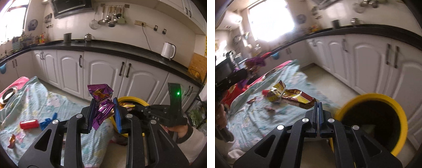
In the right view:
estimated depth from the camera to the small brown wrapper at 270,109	10.9 inches
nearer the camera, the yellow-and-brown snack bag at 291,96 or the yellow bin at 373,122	the yellow-and-brown snack bag
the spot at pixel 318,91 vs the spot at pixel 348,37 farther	the spot at pixel 348,37
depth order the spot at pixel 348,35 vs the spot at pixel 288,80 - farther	the spot at pixel 348,35
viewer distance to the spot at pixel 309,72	65.6 inches
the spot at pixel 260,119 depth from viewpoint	9.7 inches
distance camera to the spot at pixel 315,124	3.0 inches
